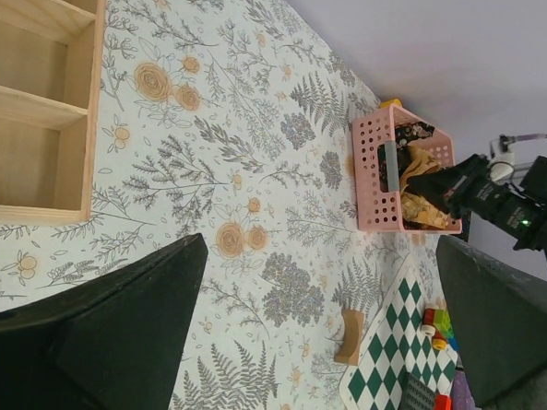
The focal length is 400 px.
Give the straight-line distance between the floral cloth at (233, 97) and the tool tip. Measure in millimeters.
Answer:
368 mm.
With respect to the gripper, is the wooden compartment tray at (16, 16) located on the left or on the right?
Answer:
Left.
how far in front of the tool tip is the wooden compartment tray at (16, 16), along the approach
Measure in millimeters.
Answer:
203 mm.
